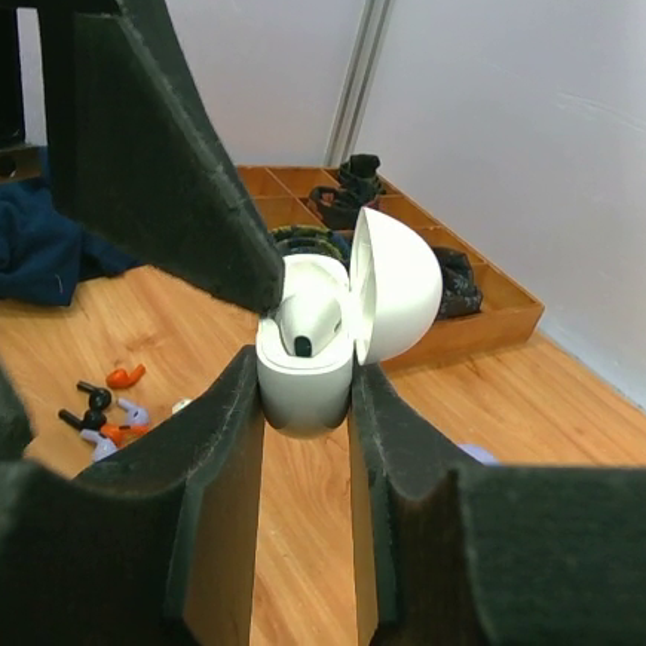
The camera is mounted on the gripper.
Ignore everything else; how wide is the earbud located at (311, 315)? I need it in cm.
Around 1.3 centimetres across.
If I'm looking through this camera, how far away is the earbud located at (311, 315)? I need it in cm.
Its depth is about 12.3 centimetres.
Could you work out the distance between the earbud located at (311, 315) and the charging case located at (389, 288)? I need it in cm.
The distance is about 2.0 centimetres.
